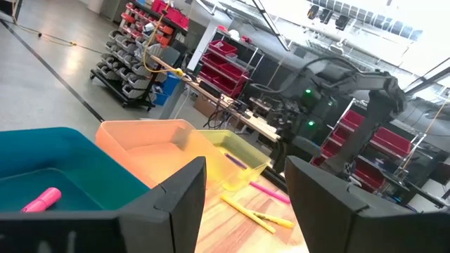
Please state the horizontal and vertical adjustment that aligns the gripper's axis with the pink marker @ (50,196). No need to be exact.
Answer:
You'd go 218 mm to the left and 111 mm down.
Please estimate how far the pink marker @ (50,196) lies ahead of the gripper tips along its pointing axis. No need to be exact.
Answer:
125 mm along the approach axis.
Estimate how far from the lens the yellow marker @ (247,213) is. No need to be exact.
Answer:
Around 494 mm.
in gripper frame, up/down to the yellow marker @ (247,213)? No need to be exact.
Answer:
Move 286 mm down.
